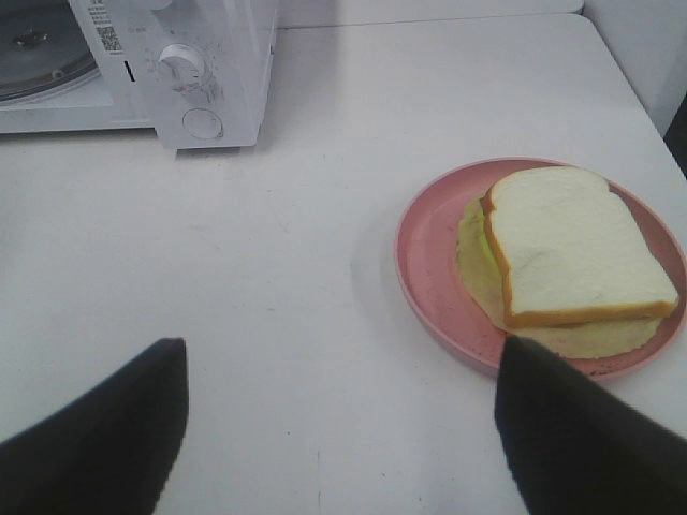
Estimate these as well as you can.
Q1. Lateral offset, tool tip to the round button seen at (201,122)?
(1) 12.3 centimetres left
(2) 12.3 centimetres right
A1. (1) 12.3 centimetres left

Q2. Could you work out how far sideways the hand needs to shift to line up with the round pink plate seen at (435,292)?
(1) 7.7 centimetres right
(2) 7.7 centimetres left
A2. (1) 7.7 centimetres right

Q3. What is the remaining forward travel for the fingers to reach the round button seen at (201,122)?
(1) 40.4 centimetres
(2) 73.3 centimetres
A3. (1) 40.4 centimetres

